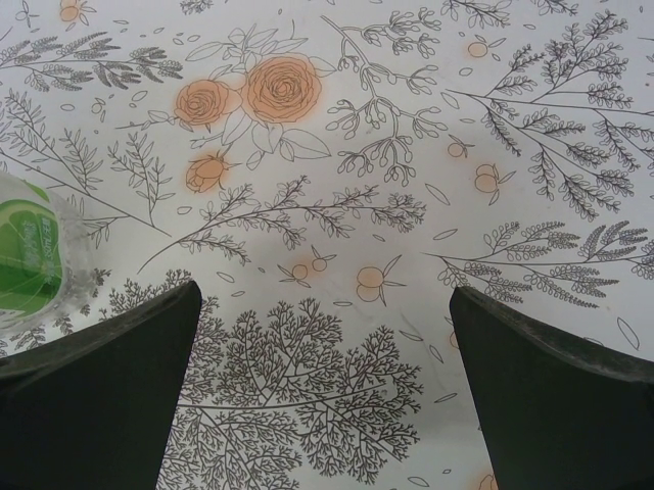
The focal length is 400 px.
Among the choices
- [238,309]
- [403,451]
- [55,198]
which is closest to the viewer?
[403,451]

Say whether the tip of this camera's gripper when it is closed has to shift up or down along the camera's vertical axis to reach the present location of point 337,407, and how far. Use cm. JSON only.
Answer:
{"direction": "down", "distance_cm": 4.6}

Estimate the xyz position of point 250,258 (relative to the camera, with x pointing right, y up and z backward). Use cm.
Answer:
(-3.5, -0.7, -17.8)

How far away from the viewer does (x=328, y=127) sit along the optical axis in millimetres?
191

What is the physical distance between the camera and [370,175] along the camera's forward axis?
183mm

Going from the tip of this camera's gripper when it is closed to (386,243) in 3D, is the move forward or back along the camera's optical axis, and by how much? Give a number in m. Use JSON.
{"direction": "forward", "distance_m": 0.025}

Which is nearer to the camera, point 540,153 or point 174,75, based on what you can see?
point 540,153

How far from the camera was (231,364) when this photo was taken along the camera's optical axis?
168 millimetres

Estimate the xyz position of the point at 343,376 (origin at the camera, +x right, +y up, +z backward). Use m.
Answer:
(0.006, -0.054, -0.162)

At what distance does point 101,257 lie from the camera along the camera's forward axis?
0.19 m

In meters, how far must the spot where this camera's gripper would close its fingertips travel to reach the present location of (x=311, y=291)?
0.02

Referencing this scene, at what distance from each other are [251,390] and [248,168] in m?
0.10

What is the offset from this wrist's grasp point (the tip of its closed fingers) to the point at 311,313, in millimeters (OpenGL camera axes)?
(-6, -11, -20)

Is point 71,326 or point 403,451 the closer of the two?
point 403,451

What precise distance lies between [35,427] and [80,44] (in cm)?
22.4

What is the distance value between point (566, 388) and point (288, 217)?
0.13 m

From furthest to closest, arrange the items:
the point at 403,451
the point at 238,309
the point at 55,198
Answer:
the point at 55,198
the point at 238,309
the point at 403,451

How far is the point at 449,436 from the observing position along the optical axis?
0.15 meters

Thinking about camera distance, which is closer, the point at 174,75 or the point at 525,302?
the point at 525,302

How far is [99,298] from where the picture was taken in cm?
18.1

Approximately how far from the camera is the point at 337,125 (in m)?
0.19

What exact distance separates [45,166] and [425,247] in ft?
0.63

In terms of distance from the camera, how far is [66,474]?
0.254 ft

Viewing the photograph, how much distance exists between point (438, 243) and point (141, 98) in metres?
0.17

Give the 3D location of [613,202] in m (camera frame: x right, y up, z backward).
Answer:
(0.121, 0.017, -0.169)

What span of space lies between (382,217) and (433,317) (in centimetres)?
4.8

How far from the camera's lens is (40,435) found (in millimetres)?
69
